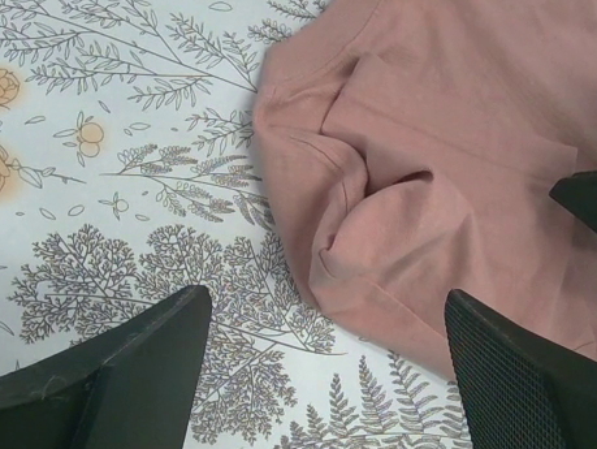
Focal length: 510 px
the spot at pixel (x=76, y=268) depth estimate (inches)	9
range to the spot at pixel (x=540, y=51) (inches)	13
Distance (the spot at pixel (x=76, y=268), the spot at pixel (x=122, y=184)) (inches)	2
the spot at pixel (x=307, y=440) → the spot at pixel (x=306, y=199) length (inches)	5
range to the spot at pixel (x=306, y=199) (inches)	10
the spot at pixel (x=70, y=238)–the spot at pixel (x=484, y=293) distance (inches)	8
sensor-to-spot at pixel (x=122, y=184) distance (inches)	10
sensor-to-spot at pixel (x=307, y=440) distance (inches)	10
